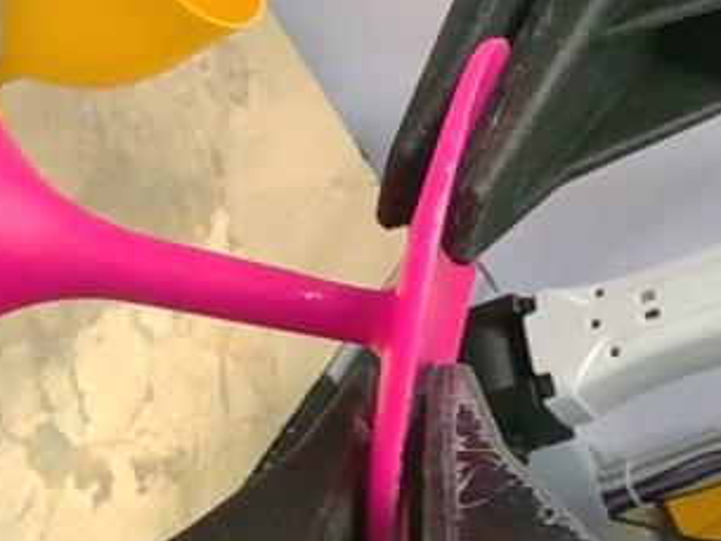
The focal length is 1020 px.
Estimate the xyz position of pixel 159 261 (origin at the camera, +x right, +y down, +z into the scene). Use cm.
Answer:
(-2.5, -0.1, 13.3)

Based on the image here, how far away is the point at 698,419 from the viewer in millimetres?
869

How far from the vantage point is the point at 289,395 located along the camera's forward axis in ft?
2.012

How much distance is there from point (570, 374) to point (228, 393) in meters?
0.188

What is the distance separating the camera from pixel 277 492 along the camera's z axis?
9.9cm

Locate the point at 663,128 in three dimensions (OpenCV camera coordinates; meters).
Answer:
(0.051, -0.024, 0.167)

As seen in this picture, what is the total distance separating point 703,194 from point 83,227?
708 mm

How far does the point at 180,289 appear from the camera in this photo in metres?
0.132

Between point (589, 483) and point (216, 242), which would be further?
point (589, 483)

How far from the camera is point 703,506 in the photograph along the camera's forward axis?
0.914 meters

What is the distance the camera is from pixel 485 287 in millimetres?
866

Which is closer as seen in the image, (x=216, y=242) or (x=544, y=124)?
(x=544, y=124)

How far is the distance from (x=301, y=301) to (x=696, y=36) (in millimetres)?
92

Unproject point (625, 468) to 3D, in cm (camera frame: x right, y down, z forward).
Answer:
(23.7, 17.6, 89.5)

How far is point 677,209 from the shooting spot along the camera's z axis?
786 mm

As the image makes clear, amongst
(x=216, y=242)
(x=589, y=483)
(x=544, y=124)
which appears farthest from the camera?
(x=589, y=483)

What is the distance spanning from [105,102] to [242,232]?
11.4 cm

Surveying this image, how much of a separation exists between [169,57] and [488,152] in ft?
1.002

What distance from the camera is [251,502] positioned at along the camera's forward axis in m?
0.097

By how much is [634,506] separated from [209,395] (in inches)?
19.42

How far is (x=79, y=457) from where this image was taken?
47.5cm

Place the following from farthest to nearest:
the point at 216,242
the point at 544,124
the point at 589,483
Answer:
1. the point at 589,483
2. the point at 216,242
3. the point at 544,124
